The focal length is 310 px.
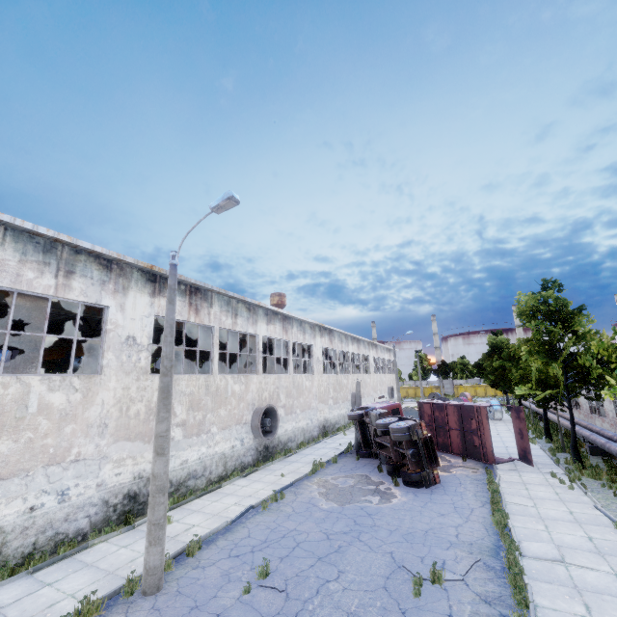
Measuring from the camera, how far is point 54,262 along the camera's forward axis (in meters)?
10.6

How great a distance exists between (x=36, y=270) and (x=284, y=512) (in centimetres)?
1225

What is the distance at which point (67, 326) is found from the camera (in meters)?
25.4

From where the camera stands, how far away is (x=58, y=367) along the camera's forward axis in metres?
18.4

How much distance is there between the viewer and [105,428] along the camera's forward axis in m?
11.3

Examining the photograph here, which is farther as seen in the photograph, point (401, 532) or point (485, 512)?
point (485, 512)

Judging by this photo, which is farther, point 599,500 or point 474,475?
point 474,475

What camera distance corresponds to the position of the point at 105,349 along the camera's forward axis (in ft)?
38.4

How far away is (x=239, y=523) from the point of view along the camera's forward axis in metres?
11.1

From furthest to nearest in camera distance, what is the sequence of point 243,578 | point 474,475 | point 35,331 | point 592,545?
point 35,331
point 474,475
point 592,545
point 243,578

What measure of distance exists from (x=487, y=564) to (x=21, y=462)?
44.2ft

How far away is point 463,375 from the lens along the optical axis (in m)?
75.9

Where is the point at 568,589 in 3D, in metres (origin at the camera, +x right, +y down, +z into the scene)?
(6.01, 6.50, 7.14)

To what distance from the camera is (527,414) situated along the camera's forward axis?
115ft

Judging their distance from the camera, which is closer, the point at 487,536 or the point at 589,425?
the point at 487,536

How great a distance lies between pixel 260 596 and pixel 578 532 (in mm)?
9847

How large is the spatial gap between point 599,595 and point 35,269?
1754cm

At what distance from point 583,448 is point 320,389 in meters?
18.5

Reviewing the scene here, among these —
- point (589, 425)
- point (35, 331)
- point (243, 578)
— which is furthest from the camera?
point (35, 331)

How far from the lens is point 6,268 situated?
9414mm

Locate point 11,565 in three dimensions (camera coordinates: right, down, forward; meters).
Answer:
(-8.22, 7.10, 8.52)

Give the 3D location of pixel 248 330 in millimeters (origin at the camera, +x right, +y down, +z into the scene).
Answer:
(-3836, 1381, 19641)

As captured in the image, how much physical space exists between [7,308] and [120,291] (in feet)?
43.5
